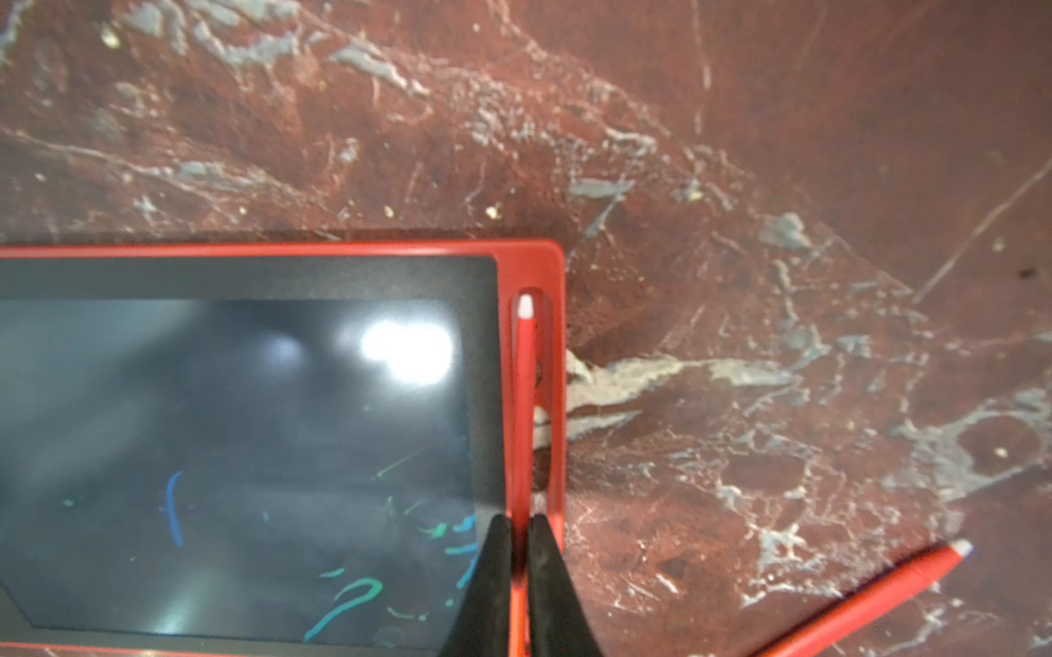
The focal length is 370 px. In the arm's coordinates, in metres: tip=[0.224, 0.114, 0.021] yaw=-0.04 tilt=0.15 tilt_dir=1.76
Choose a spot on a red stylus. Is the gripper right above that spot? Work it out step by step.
Red stylus: pixel (911, 578)
Spot straight below the gripper: (520, 503)
Error right in the picture ≈ 0.115 m
Error up in the picture ≈ -0.021 m
Picture right, in the arm's axes = (cos(yaw), sin(yaw)) = (cos(-0.04), sin(-0.04)) = (0.999, -0.040)
Picture up, in the arm's axes = (-sin(yaw), cos(yaw)) = (0.040, 0.999)
Move = error right × picture right + error up × picture up = 0.115 × (0.999, -0.040) + (-0.021) × (0.040, 0.999) = (0.114, -0.026) m
Goal = tip + move = (0.224, 0.114) + (0.114, -0.026) = (0.338, 0.088) m
Length of the move = √(0.114² + (-0.026)²) = 0.117 m
Lined up (within 0.02 m)? 0.117 ≥ 0.02, so no
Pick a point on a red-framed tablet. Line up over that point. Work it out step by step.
Red-framed tablet: pixel (527, 261)
Spot straight below the gripper: (520, 503)
Error right in the picture ≈ 0.001 m
Error up in the picture ≈ 0.065 m
Picture right, in the arm's axes = (cos(yaw), sin(yaw)) = (cos(-0.04), sin(-0.04)) = (0.999, -0.040)
Picture up, in the arm's axes = (-sin(yaw), cos(yaw)) = (0.040, 0.999)
Move = error right × picture right + error up × picture up = 0.001 × (0.999, -0.040) + 0.065 × (0.040, 0.999) = (0.004, 0.065) m
Goal = tip + move = (0.224, 0.114) + (0.004, 0.065) = (0.228, 0.179) m
Length of the move = √(0.004² + 0.065²) = 0.065 m
Lined up before moving (within 0.02 m)? 0.065 ≥ 0.02, so no
